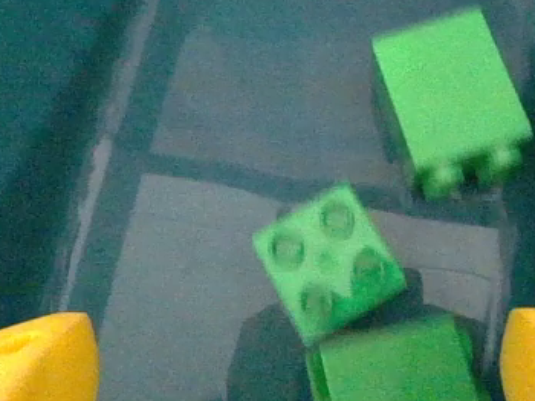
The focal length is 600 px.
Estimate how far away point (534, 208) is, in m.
0.173
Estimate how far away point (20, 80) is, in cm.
16.8
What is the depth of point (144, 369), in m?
0.178
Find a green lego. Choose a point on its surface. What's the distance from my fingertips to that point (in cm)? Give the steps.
Where the fingertips would meet: at (297, 343), depth ≈ 9.3 cm
Green lego: at (330, 267), depth ≈ 16.1 cm
Forward = object depth - fingertip depth = 16.1 - 9.3 = 6.8 cm
Right of the fingertips ≈ 1.0 cm
Down from the fingertips ≈ 0.5 cm
Total distance = √(forward² + right² + down²) = √(6.8² + 1.0² + 0.5²) = 6.9 cm
